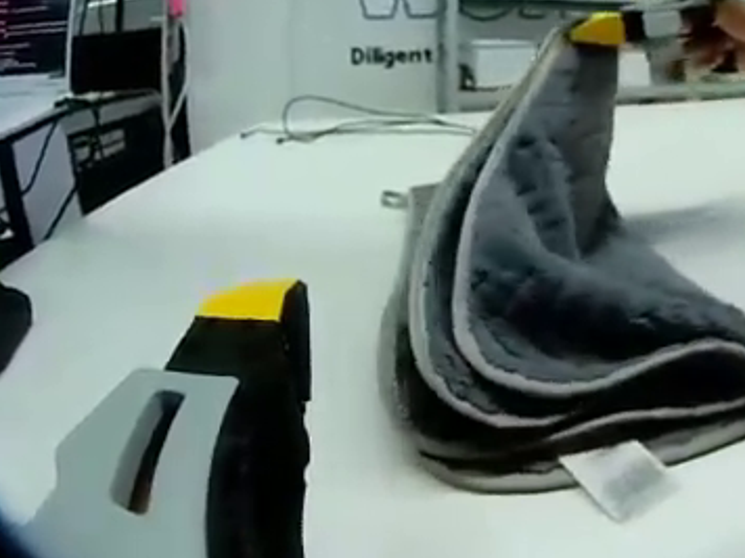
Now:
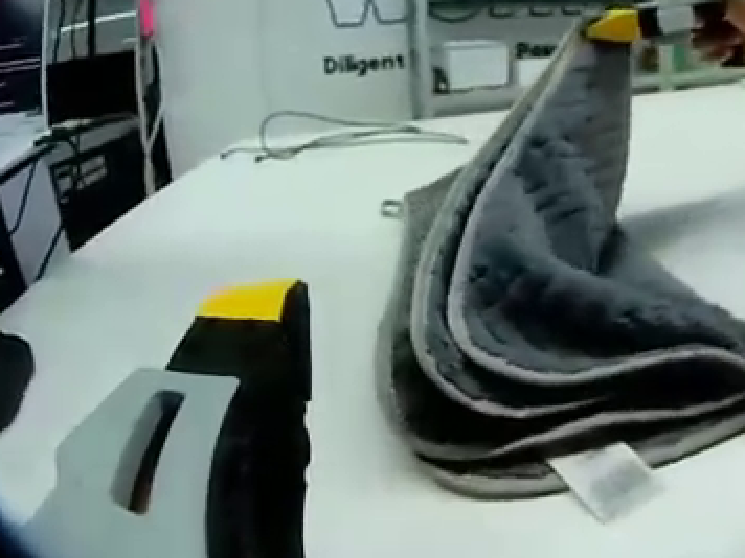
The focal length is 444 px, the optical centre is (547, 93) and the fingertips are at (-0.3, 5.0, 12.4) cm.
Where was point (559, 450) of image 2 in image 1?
[569, 448]
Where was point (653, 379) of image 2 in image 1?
[673, 375]
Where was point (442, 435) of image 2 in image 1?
[446, 434]
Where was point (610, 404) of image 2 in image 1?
[623, 398]
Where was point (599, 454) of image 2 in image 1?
[611, 452]
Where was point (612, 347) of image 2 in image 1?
[629, 349]
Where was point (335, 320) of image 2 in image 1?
[338, 314]
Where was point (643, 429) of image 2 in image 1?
[656, 427]
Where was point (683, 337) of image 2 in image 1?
[701, 333]
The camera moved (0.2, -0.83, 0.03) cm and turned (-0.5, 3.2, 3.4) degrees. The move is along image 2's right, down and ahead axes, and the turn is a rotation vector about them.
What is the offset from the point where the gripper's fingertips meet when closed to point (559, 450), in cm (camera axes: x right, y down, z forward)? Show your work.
Same point in image 1: (569, 448)
Lens distortion: too large to triangulate
Depth by eye ≈ 13.2 cm
Right of the camera ≈ 0.5 cm
Down from the camera ≈ 14.0 cm
Offset = (right, down, depth) − fingertips = (0.5, 14.0, 13.2) − (-0.3, 5.0, 12.4) = (0.8, 9.0, 0.8) cm
Between the fingers? no
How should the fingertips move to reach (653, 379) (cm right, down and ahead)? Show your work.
Same point in image 1: (673, 375)
Lens distortion: too large to triangulate
Depth by eye ≈ 15.5 cm
Right of the camera ≈ 4.5 cm
Down from the camera ≈ 12.1 cm
Offset = (right, down, depth) − fingertips = (4.5, 12.1, 15.5) − (-0.3, 5.0, 12.4) = (4.8, 7.1, 3.1) cm
Between the fingers? no
